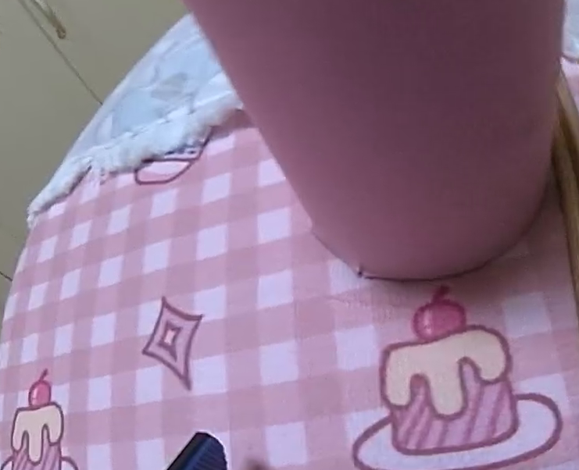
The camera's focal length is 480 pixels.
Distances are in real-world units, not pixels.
Measured point to point, point column 92, row 189 and point column 402, row 429 are 18 centimeters apart.
The distance of point column 323, row 291 from point column 497, row 183 is about 6 centimeters.
Weighing point column 402, row 429 against point column 92, row 189 for camera distance, the nearer is point column 402, row 429.
The depth of point column 497, row 183 is 10 centimeters.
The Euclidean distance from point column 130, row 336 to point column 540, row 39 measures 15 centimeters.
